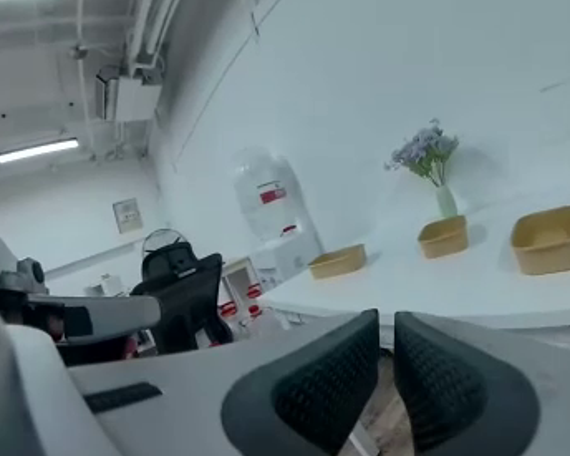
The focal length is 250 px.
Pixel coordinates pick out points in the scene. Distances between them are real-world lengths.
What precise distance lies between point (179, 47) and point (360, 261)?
3535mm

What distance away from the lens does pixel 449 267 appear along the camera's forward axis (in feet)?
1.34

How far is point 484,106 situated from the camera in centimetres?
55.4

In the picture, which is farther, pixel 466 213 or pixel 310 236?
pixel 310 236

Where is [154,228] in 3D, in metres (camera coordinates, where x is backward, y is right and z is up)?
(-5.328, -2.674, -0.046)

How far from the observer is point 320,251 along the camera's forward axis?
4.895 ft

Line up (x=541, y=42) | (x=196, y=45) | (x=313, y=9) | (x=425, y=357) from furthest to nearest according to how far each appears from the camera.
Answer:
(x=196, y=45) → (x=313, y=9) → (x=541, y=42) → (x=425, y=357)

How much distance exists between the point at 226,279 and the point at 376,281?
265.9cm

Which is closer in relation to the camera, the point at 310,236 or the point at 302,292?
the point at 302,292

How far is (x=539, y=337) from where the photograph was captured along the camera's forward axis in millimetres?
191

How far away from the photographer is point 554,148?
414 millimetres

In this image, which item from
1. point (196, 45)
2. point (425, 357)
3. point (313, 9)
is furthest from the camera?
point (196, 45)

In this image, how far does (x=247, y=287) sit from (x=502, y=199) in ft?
7.29

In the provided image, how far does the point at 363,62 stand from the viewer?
87.6 centimetres

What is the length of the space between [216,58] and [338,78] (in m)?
1.53

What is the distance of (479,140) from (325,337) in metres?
0.86

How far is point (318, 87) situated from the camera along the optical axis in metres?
1.13

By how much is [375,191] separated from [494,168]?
20.72 inches

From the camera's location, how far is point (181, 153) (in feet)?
11.22

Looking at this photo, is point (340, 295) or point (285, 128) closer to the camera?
point (340, 295)

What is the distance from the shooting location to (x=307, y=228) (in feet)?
4.97

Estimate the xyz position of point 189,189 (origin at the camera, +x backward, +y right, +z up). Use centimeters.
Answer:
(-348.9, -128.9, 47.9)

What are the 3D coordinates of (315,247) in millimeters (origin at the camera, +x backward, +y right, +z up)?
(-1489, 175, -119)
